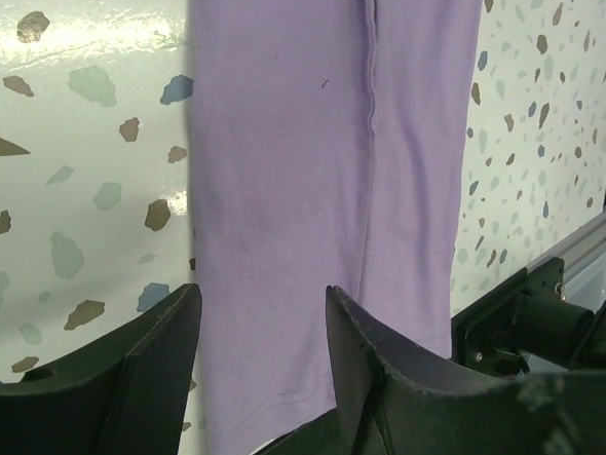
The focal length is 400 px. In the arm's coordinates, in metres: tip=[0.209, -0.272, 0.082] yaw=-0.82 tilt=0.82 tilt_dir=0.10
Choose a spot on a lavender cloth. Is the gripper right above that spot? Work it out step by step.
Lavender cloth: pixel (331, 96)
Where the gripper would land: (188, 247)
Offset right in the image ≈ 0.093 m
Offset up in the image ≈ 0.082 m
Image right, in the arm's axes = (cos(yaw), sin(yaw)) = (cos(-0.82), sin(-0.82)) = (0.682, -0.731)
Image up, in the arm's axes = (-sin(yaw), cos(yaw)) = (0.731, 0.682)
Move = offset right × image right + offset up × image up = 0.093 × (0.682, -0.731) + 0.082 × (0.731, 0.682) = (0.123, -0.012) m
Goal = tip + move = (0.209, -0.272) + (0.123, -0.012) = (0.332, -0.284) m
Length of the move = √(0.123² + (-0.012)²) = 0.124 m
Lined up (within 0.02 m)? 0.124 ≥ 0.02, so no
